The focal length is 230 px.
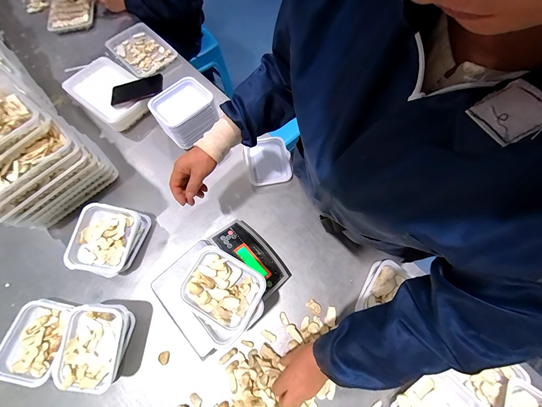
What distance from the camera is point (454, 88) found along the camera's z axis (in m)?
0.148

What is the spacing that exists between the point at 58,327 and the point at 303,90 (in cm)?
68.4

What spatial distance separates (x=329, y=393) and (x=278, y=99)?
1.946 ft

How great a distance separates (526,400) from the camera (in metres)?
0.444

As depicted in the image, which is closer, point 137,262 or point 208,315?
point 208,315

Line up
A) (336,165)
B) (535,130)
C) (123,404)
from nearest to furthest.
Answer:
(535,130) → (336,165) → (123,404)

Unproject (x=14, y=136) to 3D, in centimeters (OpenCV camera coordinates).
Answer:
(-51.0, -13.4, 46.5)

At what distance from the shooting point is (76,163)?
1.727 feet

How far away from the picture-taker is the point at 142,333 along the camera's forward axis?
0.528 m

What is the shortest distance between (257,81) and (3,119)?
526 mm

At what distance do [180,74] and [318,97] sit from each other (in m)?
0.774

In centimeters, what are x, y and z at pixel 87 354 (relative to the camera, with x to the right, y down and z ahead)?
(-35.9, 29.6, 45.7)

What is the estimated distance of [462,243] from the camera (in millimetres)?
202

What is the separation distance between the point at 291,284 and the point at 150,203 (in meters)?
0.435

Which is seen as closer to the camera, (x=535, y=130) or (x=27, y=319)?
(x=535, y=130)

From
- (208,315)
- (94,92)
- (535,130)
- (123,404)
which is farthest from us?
(94,92)

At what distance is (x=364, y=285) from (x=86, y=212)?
66.2 cm

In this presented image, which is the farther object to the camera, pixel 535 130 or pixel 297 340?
pixel 297 340

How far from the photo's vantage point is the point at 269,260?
0.549m

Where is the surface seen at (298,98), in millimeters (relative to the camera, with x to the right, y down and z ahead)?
(33, -123, 274)

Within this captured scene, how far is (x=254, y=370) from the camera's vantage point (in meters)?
0.489

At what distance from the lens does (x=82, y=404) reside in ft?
1.568

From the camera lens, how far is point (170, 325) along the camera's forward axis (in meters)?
0.532
